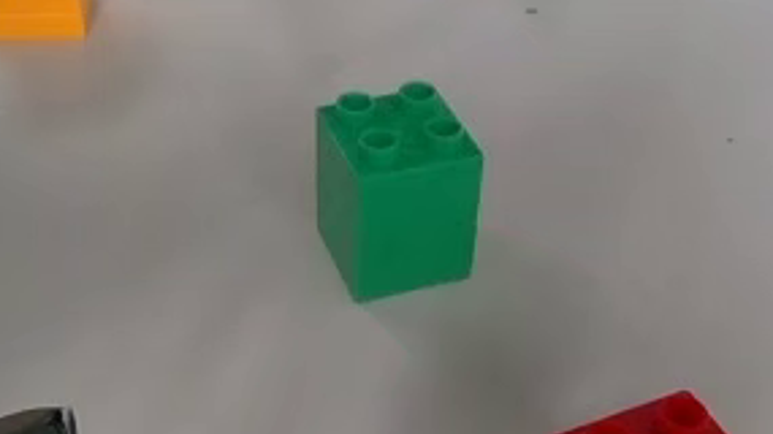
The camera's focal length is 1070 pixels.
Looking at the green cube, how wide is it? Tell me briefly.
roughly 41 millimeters
